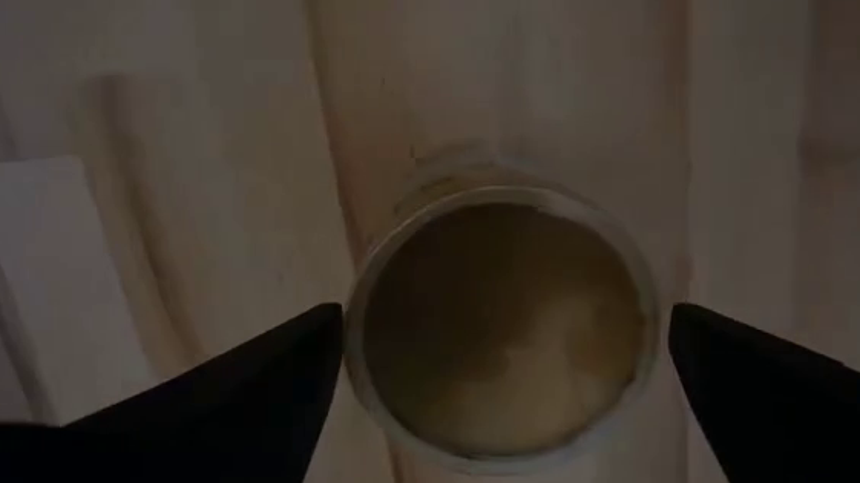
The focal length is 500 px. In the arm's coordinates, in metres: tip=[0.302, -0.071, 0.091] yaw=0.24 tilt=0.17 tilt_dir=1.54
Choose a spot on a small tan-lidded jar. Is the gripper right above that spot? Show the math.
Small tan-lidded jar: at (503, 335)
Going straight down, the gripper lands at: (513, 329)
Gap right in the picture ≈ -0.004 m
Gap up in the picture ≈ 0.004 m
Picture right, in the arm's axes = (cos(yaw), sin(yaw)) = (cos(0.24), sin(0.24)) = (0.971, 0.238)
Picture up, in the arm's axes = (-sin(yaw), cos(yaw)) = (-0.238, 0.971)
Move = gap right × picture right + gap up × picture up = -0.004 × (0.971, 0.238) + 0.004 × (-0.238, 0.971) = (-0.005, 0.003) m
Target = tip + move = (0.302, -0.071) + (-0.005, 0.003) = (0.297, -0.068) m
Distance to move = √((-0.005)² + 0.003²) = 0.006 m
Lined up (within 0.02 m)? 0.006 < 0.02, so yes
